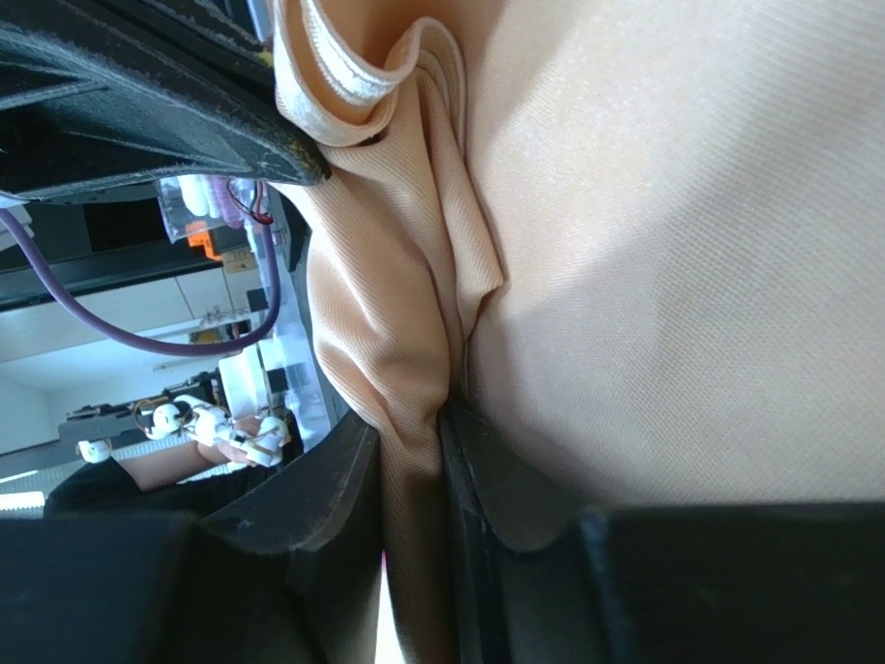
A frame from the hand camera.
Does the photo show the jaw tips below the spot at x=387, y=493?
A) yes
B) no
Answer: B
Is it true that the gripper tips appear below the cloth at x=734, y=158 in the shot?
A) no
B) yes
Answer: B
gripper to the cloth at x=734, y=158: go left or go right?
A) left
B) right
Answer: B
